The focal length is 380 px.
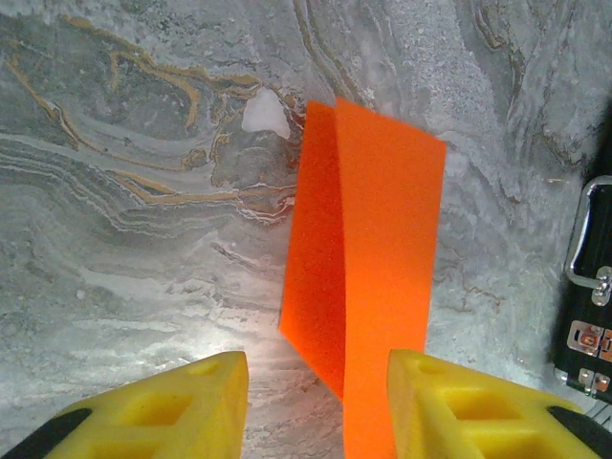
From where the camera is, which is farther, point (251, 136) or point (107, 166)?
point (251, 136)

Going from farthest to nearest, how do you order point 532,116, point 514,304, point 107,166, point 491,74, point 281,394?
point 514,304
point 532,116
point 491,74
point 281,394
point 107,166

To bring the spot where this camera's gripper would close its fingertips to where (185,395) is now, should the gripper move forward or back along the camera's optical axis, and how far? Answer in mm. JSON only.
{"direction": "back", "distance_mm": 23}

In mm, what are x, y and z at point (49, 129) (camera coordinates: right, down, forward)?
(-74, -29, 105)

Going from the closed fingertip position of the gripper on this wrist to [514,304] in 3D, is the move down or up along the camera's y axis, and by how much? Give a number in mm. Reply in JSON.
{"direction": "down", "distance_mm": 27}

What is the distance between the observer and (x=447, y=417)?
0.060 m

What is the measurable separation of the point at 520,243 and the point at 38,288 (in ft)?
1.020

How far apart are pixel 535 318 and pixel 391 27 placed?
0.293 metres

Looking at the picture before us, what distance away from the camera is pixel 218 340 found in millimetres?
149

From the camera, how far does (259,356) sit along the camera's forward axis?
0.162 m

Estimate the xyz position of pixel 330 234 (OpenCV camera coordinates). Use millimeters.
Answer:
(9, 2, 167)

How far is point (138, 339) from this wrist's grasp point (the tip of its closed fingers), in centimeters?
7.2

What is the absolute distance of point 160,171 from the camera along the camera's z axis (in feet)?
0.411

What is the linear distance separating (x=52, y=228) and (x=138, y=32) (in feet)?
0.212

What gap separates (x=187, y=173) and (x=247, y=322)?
0.065m

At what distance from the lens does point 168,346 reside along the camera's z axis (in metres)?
0.137

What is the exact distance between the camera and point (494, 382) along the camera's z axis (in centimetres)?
7.1

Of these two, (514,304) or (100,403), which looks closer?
(100,403)

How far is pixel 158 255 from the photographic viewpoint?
0.424 ft

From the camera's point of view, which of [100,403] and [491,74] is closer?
[100,403]

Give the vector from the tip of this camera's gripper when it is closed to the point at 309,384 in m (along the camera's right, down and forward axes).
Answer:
(-0.002, 0.041, 0.090)

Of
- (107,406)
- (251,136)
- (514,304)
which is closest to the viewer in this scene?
(107,406)

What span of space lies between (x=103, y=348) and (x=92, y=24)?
100mm

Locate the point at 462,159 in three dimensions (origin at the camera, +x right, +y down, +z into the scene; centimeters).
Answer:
(9.3, -4.4, 23.0)

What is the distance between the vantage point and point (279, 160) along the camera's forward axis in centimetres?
15.2

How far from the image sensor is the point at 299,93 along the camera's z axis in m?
0.153

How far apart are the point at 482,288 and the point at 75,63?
269 mm
